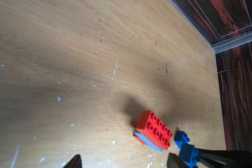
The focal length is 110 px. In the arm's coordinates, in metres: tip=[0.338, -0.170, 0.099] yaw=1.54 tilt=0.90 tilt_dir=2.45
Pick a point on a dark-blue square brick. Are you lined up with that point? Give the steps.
Dark-blue square brick: at (188, 156)
Going straight down, the gripper lands at: (85, 142)
Gap right in the picture: about 0.153 m
Gap up in the picture: about -0.025 m
Picture right, in the arm's axes = (cos(yaw), sin(yaw)) = (cos(1.54), sin(1.54)) = (0.031, 1.000)
Picture up, in the arm's axes = (-sin(yaw), cos(yaw)) = (-1.000, 0.031)
Move = gap right * picture right + gap up * picture up = 0.153 * (0.031, 1.000) + (-0.025) * (-1.000, 0.031) = (0.030, 0.152) m
New position = tip + move = (0.338, -0.170) + (0.030, 0.152) = (0.368, -0.018) m
Length of the move = sqrt(0.030^2 + 0.152^2) = 0.155 m
Lined up (within 0.02 m)? 0.155 >= 0.02, so no
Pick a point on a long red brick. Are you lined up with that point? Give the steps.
Long red brick: at (154, 130)
Going straight down, the gripper lands at: (85, 142)
Gap right in the picture: about 0.083 m
Gap up in the picture: about 0.018 m
Picture right, in the arm's axes = (cos(yaw), sin(yaw)) = (cos(1.54), sin(1.54)) = (0.031, 1.000)
Picture up, in the arm's axes = (-sin(yaw), cos(yaw)) = (-1.000, 0.031)
Move = gap right * picture right + gap up * picture up = 0.083 * (0.031, 1.000) + 0.018 * (-1.000, 0.031) = (-0.015, 0.084) m
New position = tip + move = (0.338, -0.170) + (-0.015, 0.084) = (0.323, -0.086) m
Length of the move = sqrt((-0.015)^2 + 0.084^2) = 0.085 m
Lined up (within 0.02 m)? 0.085 >= 0.02, so no
